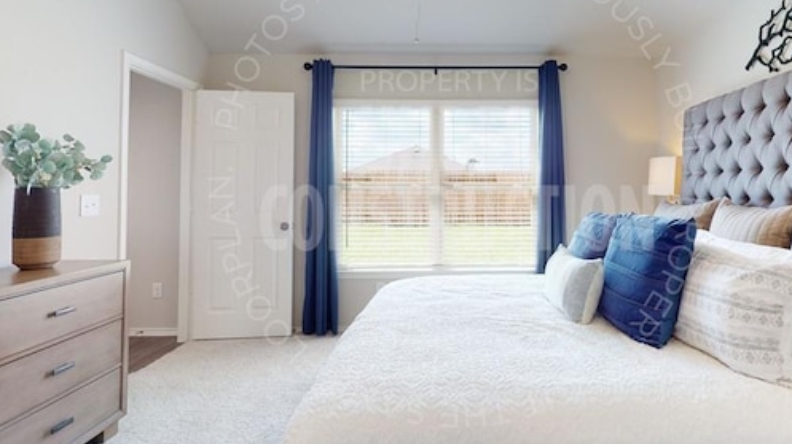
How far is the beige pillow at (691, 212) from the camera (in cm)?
230.1
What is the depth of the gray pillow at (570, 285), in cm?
170.1
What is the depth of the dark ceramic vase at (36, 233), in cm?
183.8
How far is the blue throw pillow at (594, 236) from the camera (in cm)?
200.8
